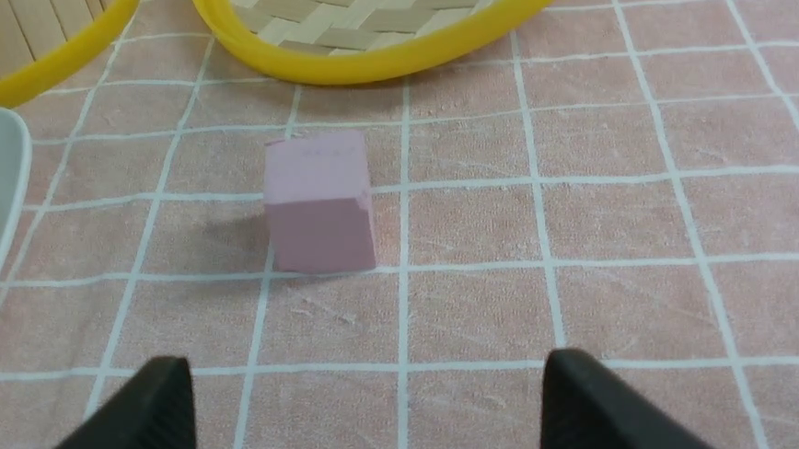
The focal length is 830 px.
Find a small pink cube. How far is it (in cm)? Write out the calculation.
Location: (317, 164)
Endpoints: (312, 136), (324, 272)
Apparent span = √((324 - 312)² + (272 - 136)²) = 137 px
Real span ≈ 4.7 cm
Depth = focal length × real span / apparent span = 830 × 4.7 / 137 = 28.5 cm
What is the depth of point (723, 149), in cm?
30.7
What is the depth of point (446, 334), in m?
0.265
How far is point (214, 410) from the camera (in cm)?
25.7
